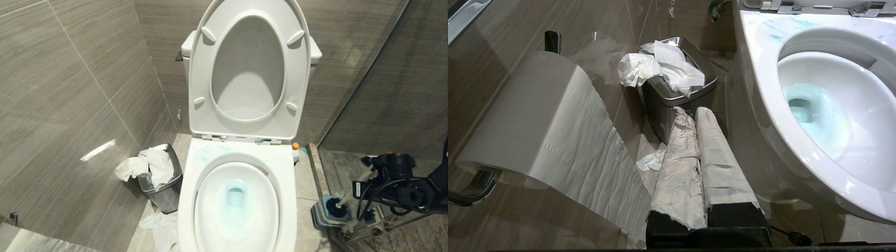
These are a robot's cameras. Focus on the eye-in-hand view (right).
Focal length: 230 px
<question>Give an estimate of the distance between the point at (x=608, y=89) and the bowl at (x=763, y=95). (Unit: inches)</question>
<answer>12.9 in</answer>
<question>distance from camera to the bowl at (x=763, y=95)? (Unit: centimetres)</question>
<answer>42.8 cm</answer>
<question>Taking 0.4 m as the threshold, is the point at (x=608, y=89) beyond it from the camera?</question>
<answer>yes</answer>
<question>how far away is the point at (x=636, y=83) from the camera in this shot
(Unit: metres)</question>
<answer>0.597 m</answer>
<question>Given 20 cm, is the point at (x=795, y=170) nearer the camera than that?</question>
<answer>no</answer>
